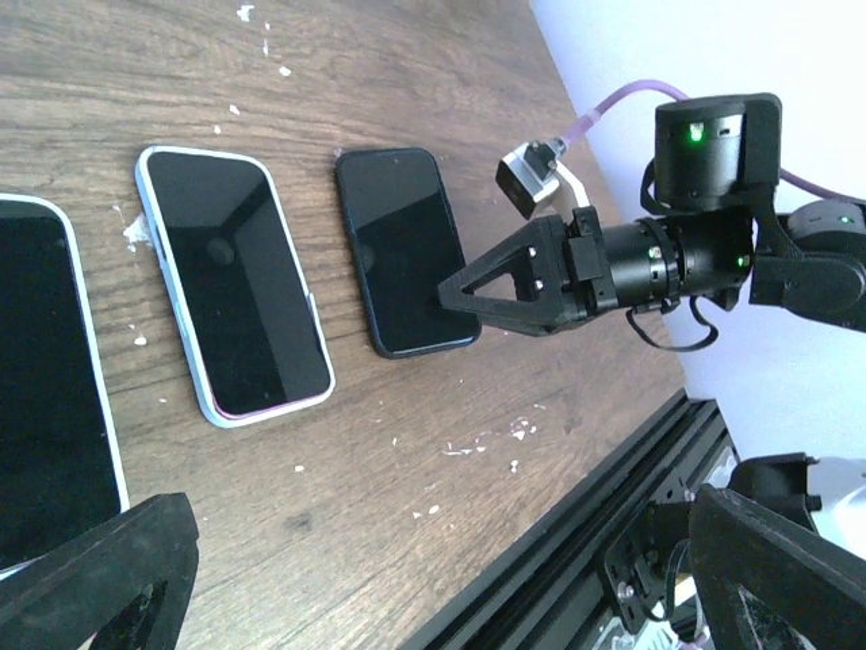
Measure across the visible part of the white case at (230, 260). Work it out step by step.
True size ≈ 15.3 cm
Edges: (199, 150), (275, 416)
Size in pixels = √((275 - 199)² + (416 - 150)²) = 277 px
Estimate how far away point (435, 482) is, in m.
0.348
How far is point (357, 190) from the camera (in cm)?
37.0
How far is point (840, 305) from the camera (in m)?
0.292
